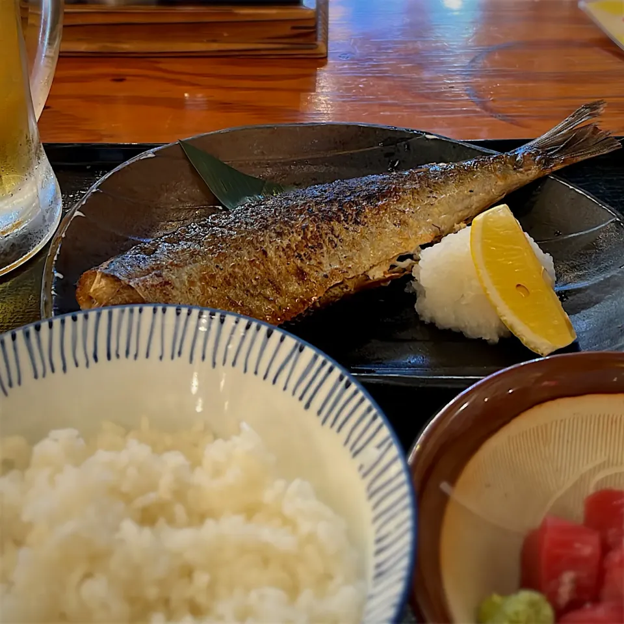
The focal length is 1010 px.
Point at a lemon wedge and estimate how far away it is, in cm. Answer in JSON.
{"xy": [518, 282], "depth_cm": 40.0}
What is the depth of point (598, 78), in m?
0.599
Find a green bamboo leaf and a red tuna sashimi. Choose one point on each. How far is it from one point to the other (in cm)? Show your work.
Green bamboo leaf: at (228, 178), depth ~ 46.6 cm
Red tuna sashimi: at (562, 563), depth ~ 29.0 cm
Offset in the image plane ~ 17.4 cm
Depth offset = 46.6 - 29.0 = 17.6 cm
Straight-line distance = sqrt(offset in the image plane**2 + depth offset**2) = sqrt(17.4**2 + 17.6**2) = 24.7 cm
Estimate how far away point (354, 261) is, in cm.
42.4
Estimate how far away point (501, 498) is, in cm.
30.6
